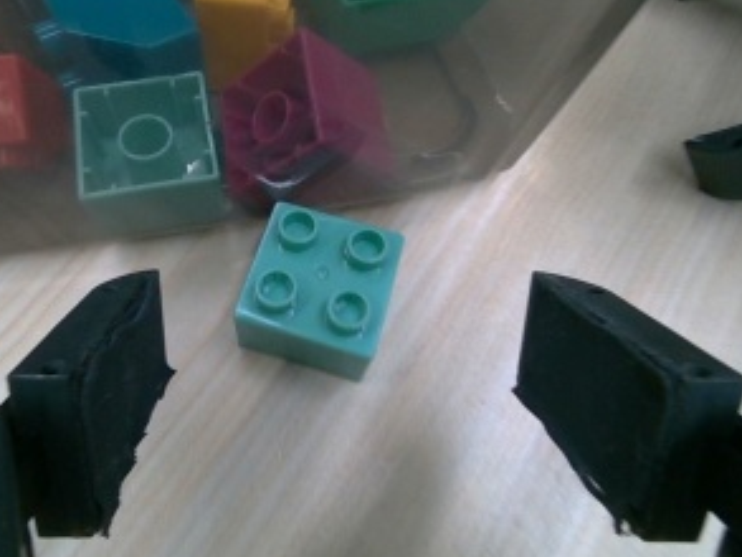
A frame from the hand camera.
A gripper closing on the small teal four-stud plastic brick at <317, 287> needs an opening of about 0.031 meters.
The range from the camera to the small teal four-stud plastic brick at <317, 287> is 0.122 meters.
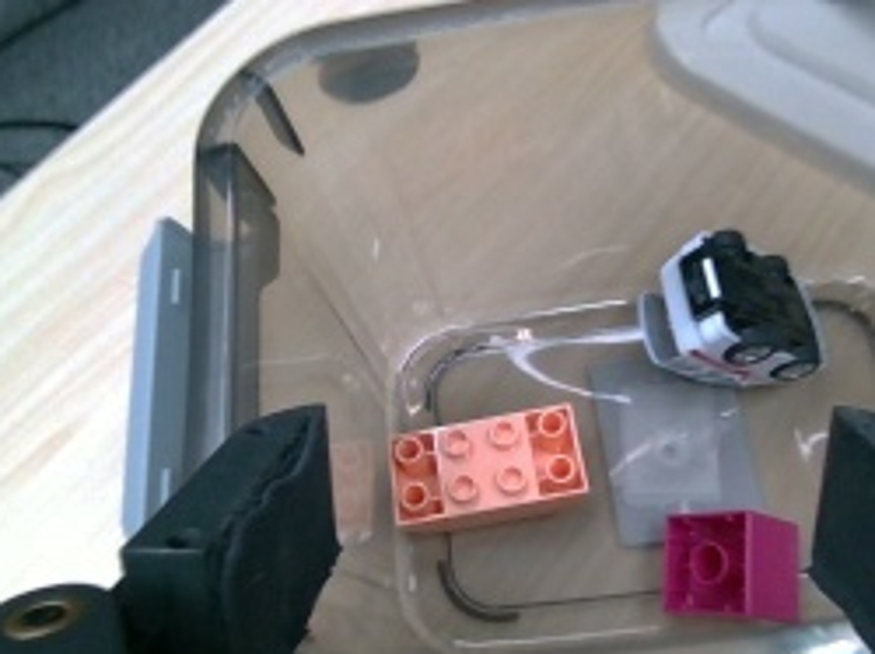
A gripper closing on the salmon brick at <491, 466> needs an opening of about 0.033 meters.
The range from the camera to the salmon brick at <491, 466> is 0.252 meters.
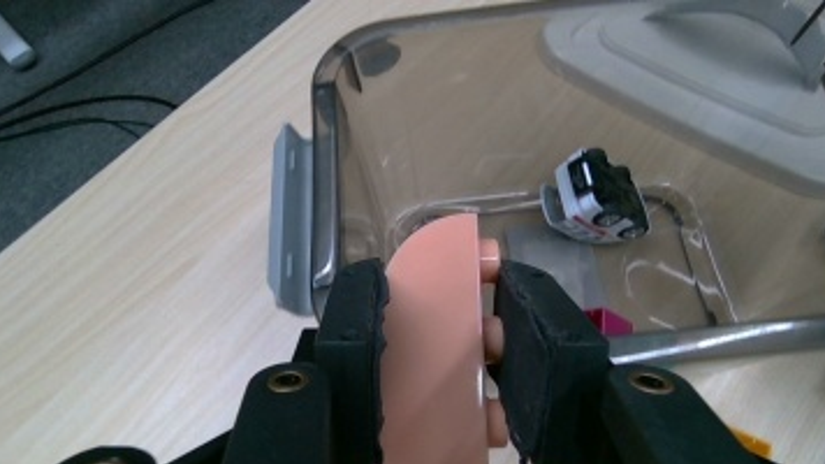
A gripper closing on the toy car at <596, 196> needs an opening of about 0.060 meters.
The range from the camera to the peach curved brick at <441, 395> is 0.096 meters.
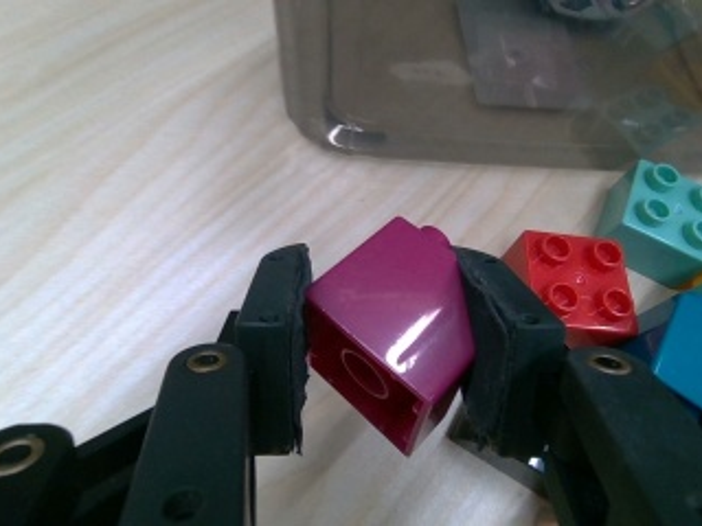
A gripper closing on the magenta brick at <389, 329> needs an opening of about 0.033 meters.
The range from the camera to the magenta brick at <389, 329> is 0.089 meters.
